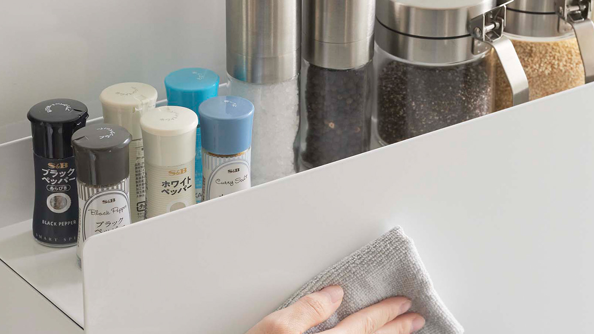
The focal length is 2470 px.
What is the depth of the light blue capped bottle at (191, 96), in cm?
169.5
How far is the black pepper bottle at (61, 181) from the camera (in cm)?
167.6
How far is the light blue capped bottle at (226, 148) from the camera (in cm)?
166.7
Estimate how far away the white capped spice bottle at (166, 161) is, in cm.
165.3
